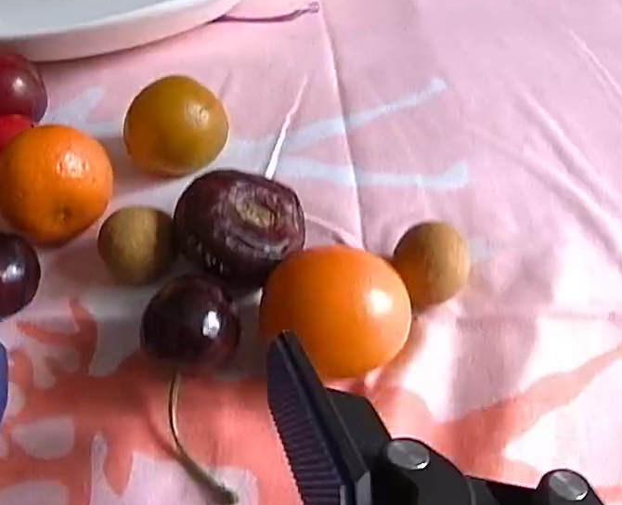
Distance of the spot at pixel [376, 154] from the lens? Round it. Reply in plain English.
The distance between the lens and the spot at pixel [376, 154] is 21 cm.
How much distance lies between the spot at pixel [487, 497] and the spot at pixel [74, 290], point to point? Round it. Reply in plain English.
The Euclidean distance from the spot at pixel [487, 497] to the spot at pixel [74, 290] measures 14 cm.
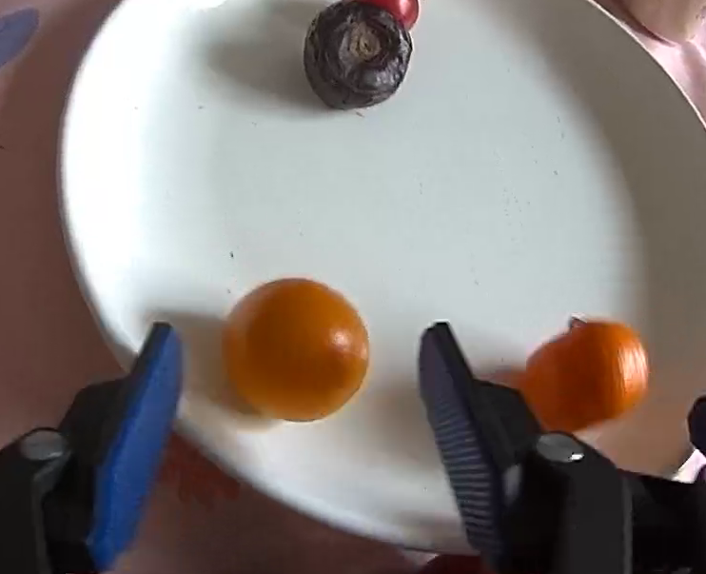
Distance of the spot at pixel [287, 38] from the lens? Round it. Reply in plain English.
The distance between the lens and the spot at pixel [287, 38] is 22 cm.
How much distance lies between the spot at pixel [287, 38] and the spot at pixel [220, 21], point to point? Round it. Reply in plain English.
The Euclidean distance from the spot at pixel [287, 38] to the spot at pixel [220, 21] measures 3 cm.
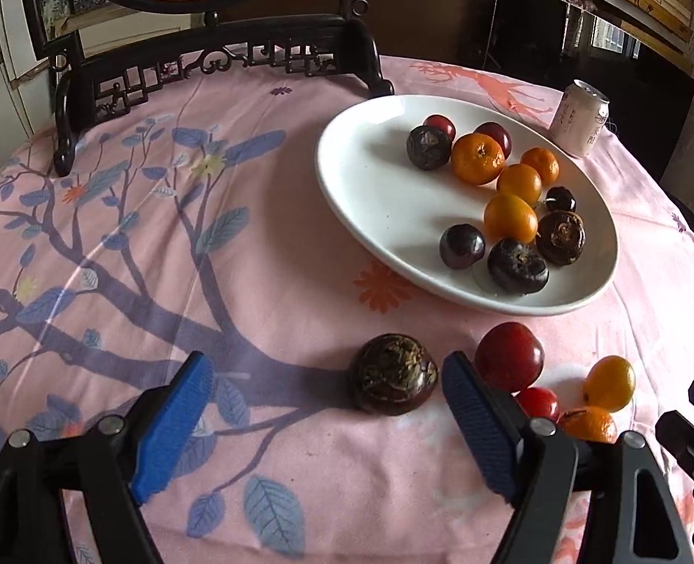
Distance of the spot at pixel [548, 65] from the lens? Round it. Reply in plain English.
The distance between the lens and the spot at pixel [548, 65] is 186 cm.
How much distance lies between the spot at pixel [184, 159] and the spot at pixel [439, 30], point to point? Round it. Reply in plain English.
The Euclidean distance from the spot at pixel [184, 159] to the spot at pixel [439, 30] measures 97 cm.
